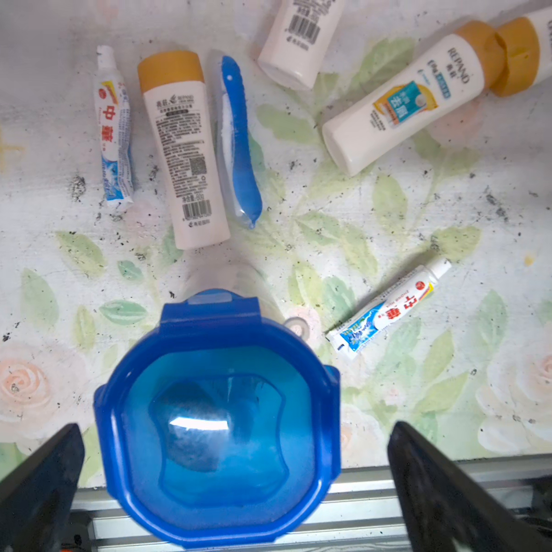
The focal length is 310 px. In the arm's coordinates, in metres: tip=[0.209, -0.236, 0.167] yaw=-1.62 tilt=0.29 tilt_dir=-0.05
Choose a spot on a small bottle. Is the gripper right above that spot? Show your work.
Small bottle: at (182, 148)
Where the gripper would land: (240, 422)
Offset right in the picture ≈ -0.037 m
Offset up in the picture ≈ 0.103 m
Picture right, in the arm's axes = (cos(yaw), sin(yaw)) = (cos(-1.62), sin(-1.62)) = (-0.049, -0.999)
Picture up, in the arm's axes = (-sin(yaw), cos(yaw)) = (0.999, -0.049)
Move = offset right × picture right + offset up × picture up = -0.037 × (-0.049, -0.999) + 0.103 × (0.999, -0.049) = (0.105, 0.032) m
Target = tip + move = (0.209, -0.236) + (0.105, 0.032) = (0.314, -0.204) m
Distance to move = √(0.105² + 0.032²) = 0.110 m
Lined up (within 0.02 m)? 0.110 ≥ 0.02, so no
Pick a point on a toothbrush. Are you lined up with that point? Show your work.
Toothbrush: at (238, 138)
Where the gripper would land: (240, 422)
Offset right in the picture ≈ 0.000 m
Offset up in the picture ≈ 0.111 m
Picture right, in the arm's axes = (cos(yaw), sin(yaw)) = (cos(-1.62), sin(-1.62)) = (-0.049, -0.999)
Picture up, in the arm's axes = (-sin(yaw), cos(yaw)) = (0.999, -0.049)
Move = offset right × picture right + offset up × picture up = 0.000 × (-0.049, -0.999) + 0.111 × (0.999, -0.049) = (0.111, -0.005) m
Target = tip + move = (0.209, -0.236) + (0.111, -0.005) = (0.320, -0.241) m
Distance to move = √(0.111² + (-0.005)²) = 0.111 m
Lined up (within 0.02 m)? 0.111 ≥ 0.02, so no
